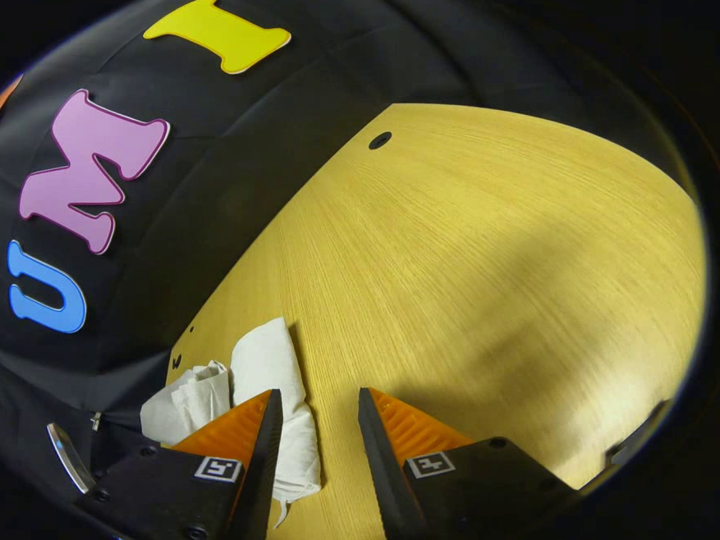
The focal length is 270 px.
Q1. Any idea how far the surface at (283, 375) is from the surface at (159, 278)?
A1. 50.3cm

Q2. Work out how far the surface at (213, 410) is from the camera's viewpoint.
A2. 24.5cm

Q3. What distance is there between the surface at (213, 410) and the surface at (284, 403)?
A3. 11.1cm

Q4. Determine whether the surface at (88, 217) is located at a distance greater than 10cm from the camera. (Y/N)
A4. Y

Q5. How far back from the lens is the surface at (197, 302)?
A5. 63.0cm

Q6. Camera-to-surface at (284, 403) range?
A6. 23.1cm

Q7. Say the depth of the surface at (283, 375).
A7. 25.6cm

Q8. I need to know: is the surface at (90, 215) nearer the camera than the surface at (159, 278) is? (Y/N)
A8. Y

